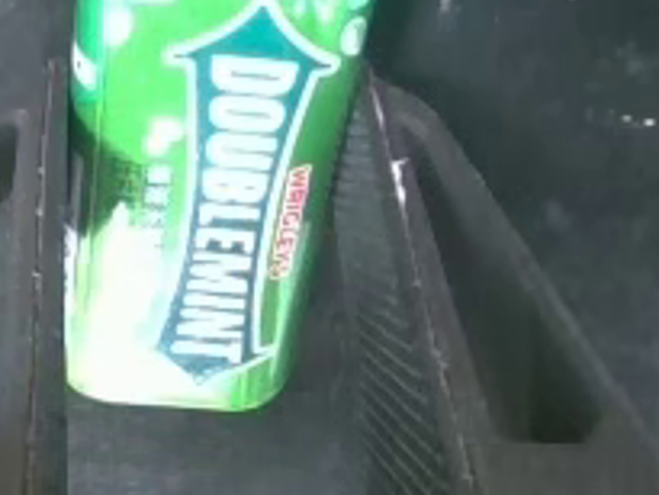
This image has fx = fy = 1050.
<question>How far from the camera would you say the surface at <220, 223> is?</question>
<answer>Around 11.7 centimetres.</answer>
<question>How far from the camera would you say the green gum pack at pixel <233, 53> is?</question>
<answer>Around 10.5 centimetres.</answer>
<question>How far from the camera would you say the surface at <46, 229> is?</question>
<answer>Around 9.6 centimetres.</answer>
